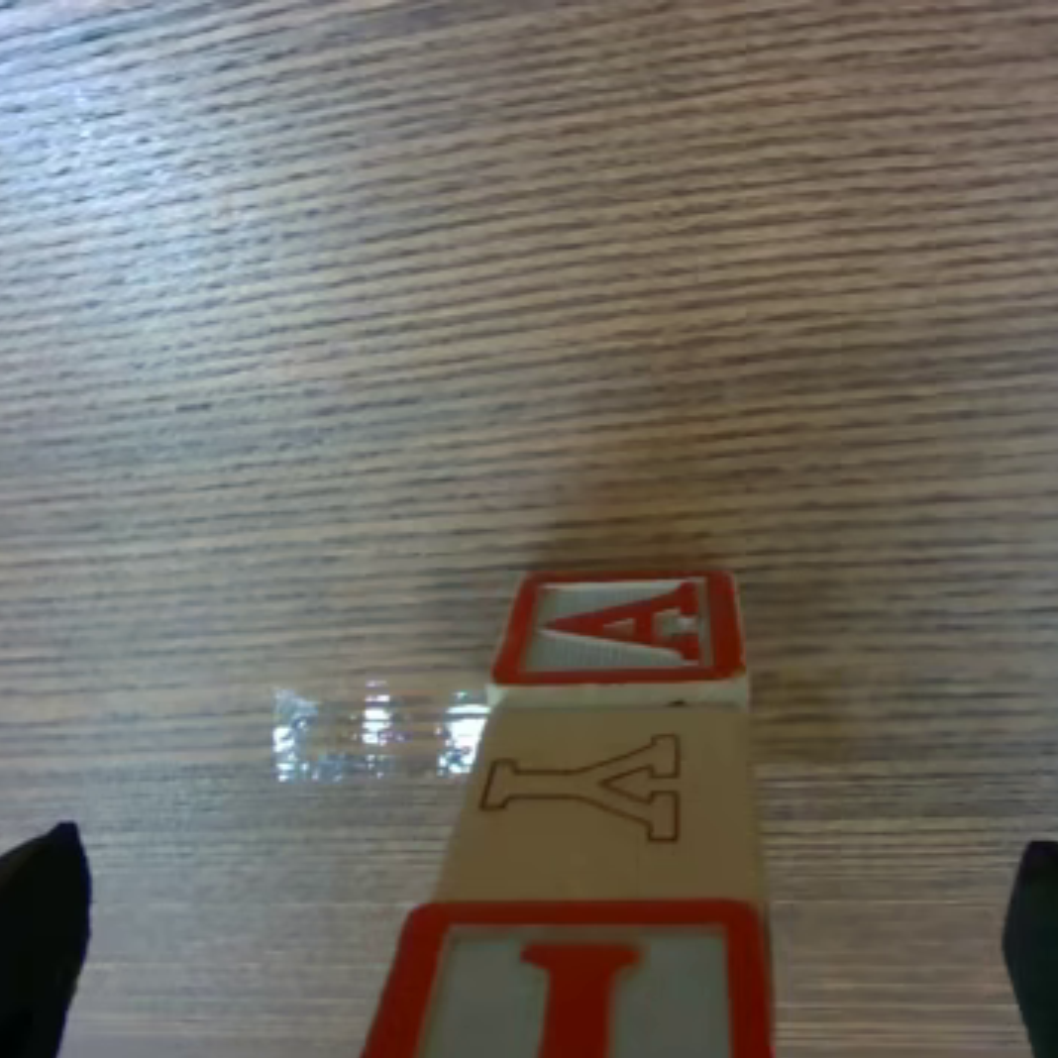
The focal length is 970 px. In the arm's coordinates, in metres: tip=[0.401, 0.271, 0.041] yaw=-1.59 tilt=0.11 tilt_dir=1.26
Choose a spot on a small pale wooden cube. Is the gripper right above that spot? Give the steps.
Small pale wooden cube: pixel (610, 815)
Where the gripper would land: (583, 635)
Error right in the picture ~ 0.006 m
Error up in the picture ~ 0.008 m, after correcting for the viewing angle (in raw pixels, the point is below the landing spot)
Picture right, in the arm's axes = (cos(yaw), sin(yaw)) = (cos(-1.59), sin(-1.59)) = (-0.019, -1.000)
Picture up, in the arm's axes = (-sin(yaw), cos(yaw)) = (1.000, -0.019)
Move = error right * picture right + error up * picture up = 0.006 * (-0.019, -1.000) + 0.008 * (1.000, -0.019) = (0.008, -0.006) m
Goal = tip + move = (0.401, 0.271) + (0.008, -0.006) = (0.409, 0.265) m
Length of the move = sqrt(0.008**2 + (-0.006)**2) = 0.010 m
Lined up (within 0.02 m)? 0.010 < 0.02, so yes
